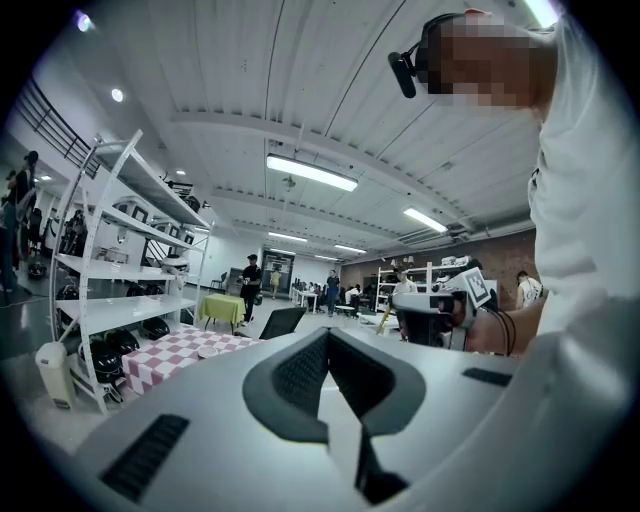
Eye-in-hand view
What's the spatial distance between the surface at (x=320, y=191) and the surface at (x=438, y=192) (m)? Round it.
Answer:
They're about 2.14 m apart.
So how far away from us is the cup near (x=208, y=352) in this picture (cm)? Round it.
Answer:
57 cm or so.
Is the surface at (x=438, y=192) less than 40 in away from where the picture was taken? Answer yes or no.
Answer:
No
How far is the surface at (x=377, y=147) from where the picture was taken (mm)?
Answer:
Looks like 1593 mm.
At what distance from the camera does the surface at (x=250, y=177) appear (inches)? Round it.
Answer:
It's roughly 97 in from the lens.
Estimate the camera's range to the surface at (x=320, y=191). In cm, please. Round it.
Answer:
It's roughly 277 cm from the lens.
